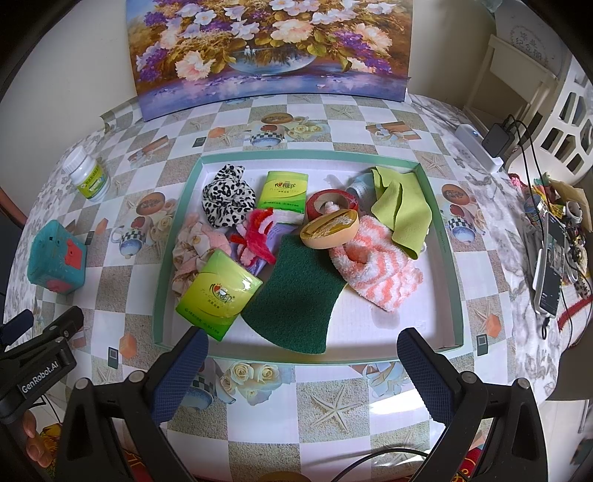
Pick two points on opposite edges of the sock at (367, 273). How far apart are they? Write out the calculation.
Physical size ≈ 4.9 cm
Edge pixels: (352, 289), (396, 246)
Size in the image = √((396 - 352)² + (289 - 246)²) = 62 px
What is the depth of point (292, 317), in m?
0.176
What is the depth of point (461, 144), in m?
0.323
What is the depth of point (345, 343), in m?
0.195
